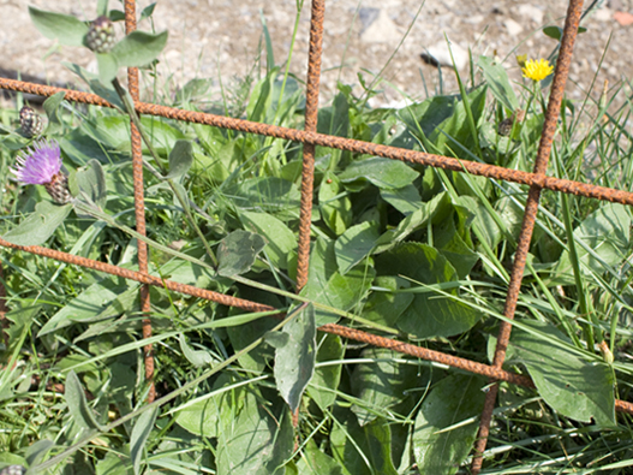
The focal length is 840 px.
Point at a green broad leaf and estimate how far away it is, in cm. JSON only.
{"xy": [565, 374], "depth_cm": 61.3}
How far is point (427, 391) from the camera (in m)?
0.673
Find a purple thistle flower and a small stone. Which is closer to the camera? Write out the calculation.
Purple thistle flower: pixel (43, 170), depth ≈ 55.9 cm
Small stone: pixel (445, 55), depth ≈ 127.0 cm
Depths: 55.9 < 127.0
Closer: purple thistle flower
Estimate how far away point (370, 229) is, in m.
0.699
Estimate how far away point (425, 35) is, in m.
1.333
